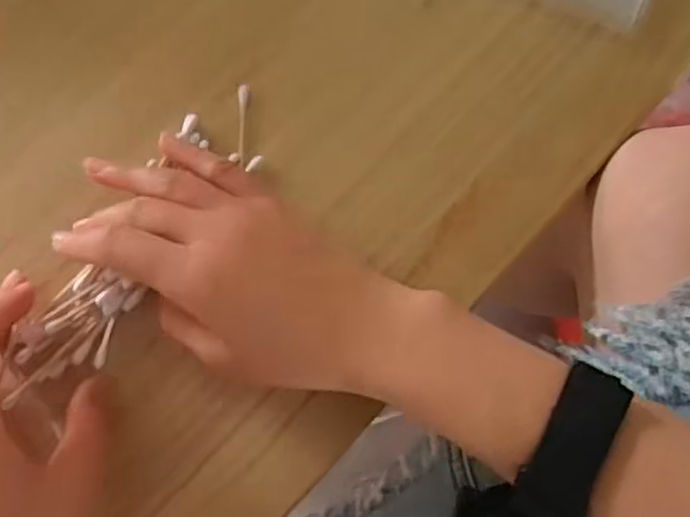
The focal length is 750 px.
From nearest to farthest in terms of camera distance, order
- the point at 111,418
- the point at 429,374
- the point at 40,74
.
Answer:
1. the point at 429,374
2. the point at 111,418
3. the point at 40,74

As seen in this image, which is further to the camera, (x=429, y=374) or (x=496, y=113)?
(x=496, y=113)

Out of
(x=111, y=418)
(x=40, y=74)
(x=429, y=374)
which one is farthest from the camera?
(x=40, y=74)

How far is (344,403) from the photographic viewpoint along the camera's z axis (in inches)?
14.20

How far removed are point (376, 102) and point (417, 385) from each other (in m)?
0.16

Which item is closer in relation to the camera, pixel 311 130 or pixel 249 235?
pixel 249 235

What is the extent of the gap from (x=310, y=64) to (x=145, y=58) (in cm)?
8.7

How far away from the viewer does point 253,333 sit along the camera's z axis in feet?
1.01

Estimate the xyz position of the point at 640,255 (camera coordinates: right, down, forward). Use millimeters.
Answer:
(135, -2, 344)

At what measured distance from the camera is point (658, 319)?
32.8 centimetres

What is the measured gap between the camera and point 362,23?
39.0cm

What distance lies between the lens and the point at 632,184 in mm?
352

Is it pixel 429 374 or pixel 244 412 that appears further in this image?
pixel 244 412

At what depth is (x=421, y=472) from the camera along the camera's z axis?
0.39m

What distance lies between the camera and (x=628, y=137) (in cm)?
37.8

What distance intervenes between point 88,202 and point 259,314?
0.12 meters

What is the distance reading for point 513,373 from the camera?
28.9 centimetres

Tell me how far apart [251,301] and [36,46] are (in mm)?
198

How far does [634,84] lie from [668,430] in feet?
0.59

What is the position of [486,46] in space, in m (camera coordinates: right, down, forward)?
(0.075, -0.114, 0.391)

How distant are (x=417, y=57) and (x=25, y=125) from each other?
0.21m

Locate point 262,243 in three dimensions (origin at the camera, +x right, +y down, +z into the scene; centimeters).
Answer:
(-3.5, -0.7, 31.4)

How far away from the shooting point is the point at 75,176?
1.224 ft
